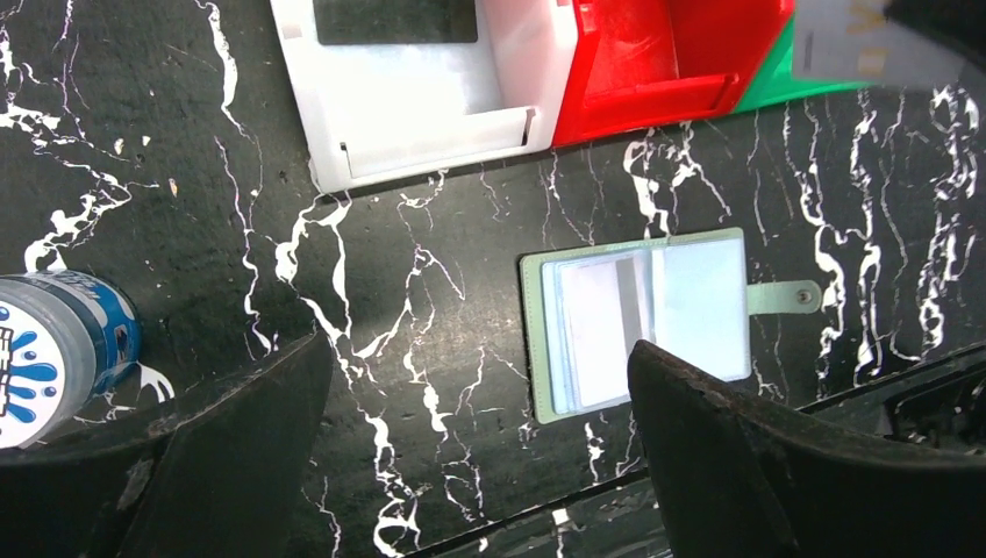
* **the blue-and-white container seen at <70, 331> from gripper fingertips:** 15.6cm.
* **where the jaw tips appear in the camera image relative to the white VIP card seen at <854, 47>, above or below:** Below.
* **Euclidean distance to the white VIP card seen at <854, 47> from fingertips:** 17.9cm.
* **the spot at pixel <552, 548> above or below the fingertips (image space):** Below.
